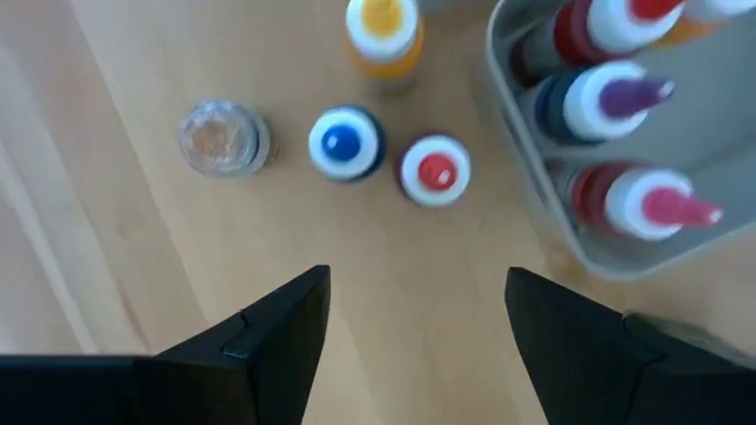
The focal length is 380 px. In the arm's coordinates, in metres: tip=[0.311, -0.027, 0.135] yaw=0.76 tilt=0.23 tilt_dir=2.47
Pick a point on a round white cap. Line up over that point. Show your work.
Round white cap: pixel (437, 194)
Spot straight below the gripper: (404, 218)
Gap right in the image ≈ 0.011 m
Gap up in the image ≈ 0.023 m
Image right, in the arm's axes = (cos(yaw), sin(yaw)) = (cos(0.76), sin(0.76)) = (0.725, 0.689)
Image up, in the arm's axes = (-sin(yaw), cos(yaw)) = (-0.689, 0.725)
Move = gap right × image right + gap up × image up = 0.011 × (0.725, 0.689) + 0.023 × (-0.689, 0.725) = (-0.008, 0.024) m
New position = tip + move = (0.311, -0.027) + (-0.008, 0.024) = (0.303, -0.003) m
Length of the move = √((-0.008)² + 0.024²) = 0.025 m
Lined up before moving (within 0.02 m)? 0.025 ≥ 0.02, so no
